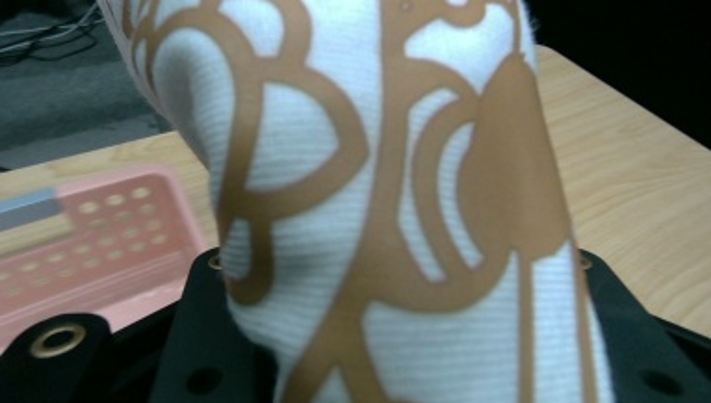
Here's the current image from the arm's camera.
Depth of the spot at column 385, row 216 from the viewer? Answer: 52 mm
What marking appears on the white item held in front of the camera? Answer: It bears a brown printed design of curved lines and solid shapes.
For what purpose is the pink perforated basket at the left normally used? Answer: Holding or storing items
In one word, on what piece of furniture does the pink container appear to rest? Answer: Table
